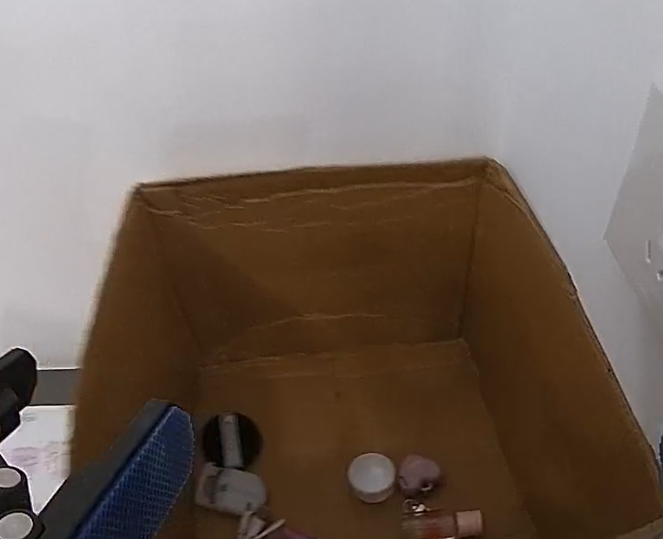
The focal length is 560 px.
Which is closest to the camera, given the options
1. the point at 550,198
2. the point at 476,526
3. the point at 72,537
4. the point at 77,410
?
the point at 72,537

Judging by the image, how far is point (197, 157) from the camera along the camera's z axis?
39.1 cm

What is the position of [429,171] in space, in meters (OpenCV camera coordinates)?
(0.071, -0.072, 0.405)

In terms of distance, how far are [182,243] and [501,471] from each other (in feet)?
1.03

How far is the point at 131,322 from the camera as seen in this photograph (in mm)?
358

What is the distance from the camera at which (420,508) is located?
41.0cm

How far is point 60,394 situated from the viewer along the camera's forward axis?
0.53 metres

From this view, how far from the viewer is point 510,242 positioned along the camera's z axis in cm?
37.9

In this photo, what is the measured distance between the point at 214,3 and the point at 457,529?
1.319ft

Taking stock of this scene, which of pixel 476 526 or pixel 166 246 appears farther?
pixel 166 246

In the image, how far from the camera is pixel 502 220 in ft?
1.27

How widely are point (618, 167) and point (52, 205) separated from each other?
398 mm

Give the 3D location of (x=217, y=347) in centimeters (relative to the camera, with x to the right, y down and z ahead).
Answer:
(-10.9, 7.3, 52.4)

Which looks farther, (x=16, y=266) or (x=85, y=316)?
(x=85, y=316)

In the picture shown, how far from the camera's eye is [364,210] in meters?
0.43

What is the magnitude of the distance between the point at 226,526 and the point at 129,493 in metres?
0.37

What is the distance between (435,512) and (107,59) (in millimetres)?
403

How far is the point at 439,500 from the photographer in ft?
1.37

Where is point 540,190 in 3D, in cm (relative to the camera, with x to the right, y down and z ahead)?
(13.0, -4.9, 33.3)

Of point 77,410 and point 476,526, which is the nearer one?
point 77,410

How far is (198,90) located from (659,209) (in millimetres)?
288

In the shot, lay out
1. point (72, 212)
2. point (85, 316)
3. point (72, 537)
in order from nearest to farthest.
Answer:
1. point (72, 537)
2. point (72, 212)
3. point (85, 316)

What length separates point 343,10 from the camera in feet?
1.06
